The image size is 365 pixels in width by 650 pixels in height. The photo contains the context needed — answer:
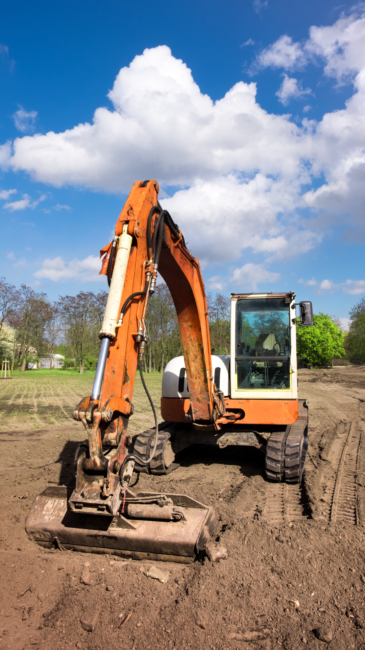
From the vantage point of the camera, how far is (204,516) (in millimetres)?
3785

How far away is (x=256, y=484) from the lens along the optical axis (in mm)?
5922

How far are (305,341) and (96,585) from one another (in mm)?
41766

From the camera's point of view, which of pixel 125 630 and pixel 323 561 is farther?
pixel 323 561

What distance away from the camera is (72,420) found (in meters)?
12.0

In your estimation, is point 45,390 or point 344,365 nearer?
point 45,390

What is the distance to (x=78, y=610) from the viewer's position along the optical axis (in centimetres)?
297

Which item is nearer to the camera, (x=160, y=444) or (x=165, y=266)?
(x=165, y=266)

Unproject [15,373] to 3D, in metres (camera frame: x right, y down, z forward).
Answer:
(-16.02, 4.64, 38.06)

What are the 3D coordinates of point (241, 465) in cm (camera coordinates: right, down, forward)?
(105, 252, 714)

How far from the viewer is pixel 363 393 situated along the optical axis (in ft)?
64.9

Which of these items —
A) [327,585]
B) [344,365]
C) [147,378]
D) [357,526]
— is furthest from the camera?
[344,365]

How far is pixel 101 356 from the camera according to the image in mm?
3277

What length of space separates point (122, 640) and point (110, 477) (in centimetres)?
105

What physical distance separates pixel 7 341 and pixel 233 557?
39814mm

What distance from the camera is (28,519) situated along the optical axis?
3.97m

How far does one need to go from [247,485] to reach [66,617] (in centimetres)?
348

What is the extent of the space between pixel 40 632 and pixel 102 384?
1751 millimetres

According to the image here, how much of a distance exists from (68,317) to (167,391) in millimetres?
36842

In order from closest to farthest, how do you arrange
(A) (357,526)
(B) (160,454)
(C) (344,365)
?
(A) (357,526) < (B) (160,454) < (C) (344,365)

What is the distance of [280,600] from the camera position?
10.3 ft

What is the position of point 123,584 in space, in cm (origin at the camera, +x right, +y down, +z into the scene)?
(-48, 213, 328)

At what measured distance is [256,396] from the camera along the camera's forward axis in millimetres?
6371
